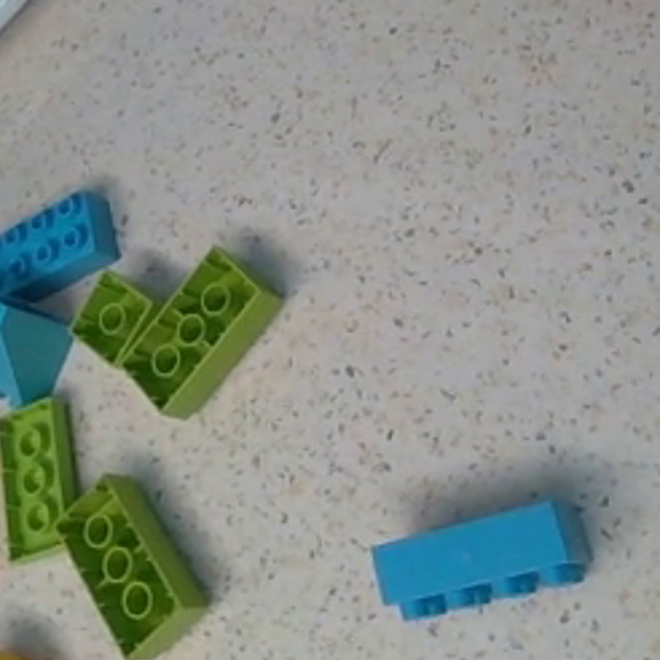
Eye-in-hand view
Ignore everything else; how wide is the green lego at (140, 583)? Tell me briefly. About 3.8 cm, judging by the image.
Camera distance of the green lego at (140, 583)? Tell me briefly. Around 39.3 cm.
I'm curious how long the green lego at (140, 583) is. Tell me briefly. 6.6 cm, roughly.
